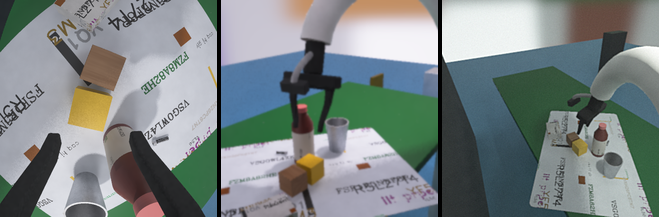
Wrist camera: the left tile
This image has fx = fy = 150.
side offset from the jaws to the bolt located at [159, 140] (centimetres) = right: 12
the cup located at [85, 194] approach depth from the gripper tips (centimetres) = 2
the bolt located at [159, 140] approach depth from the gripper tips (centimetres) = 10
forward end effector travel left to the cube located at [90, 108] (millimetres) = 80
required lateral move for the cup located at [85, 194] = left
